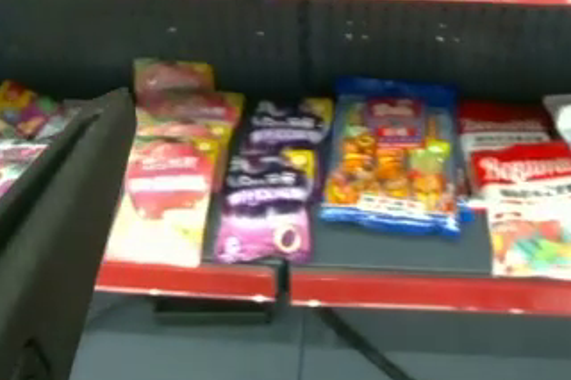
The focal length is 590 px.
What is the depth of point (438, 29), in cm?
75.9
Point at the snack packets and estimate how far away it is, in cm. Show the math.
Pixel: (375, 165)
Endpoints: (332, 148), (461, 164)
Apparent span = √((461 − 332)² + (164 − 148)²) = 130 px
Actual span ≈ 16.1 cm
Distance = focal length × actual span ÷ apparent span = 590 × 16.1 ÷ 130 = 73.1 cm
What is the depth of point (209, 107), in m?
0.80
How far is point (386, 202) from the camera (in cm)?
68.0
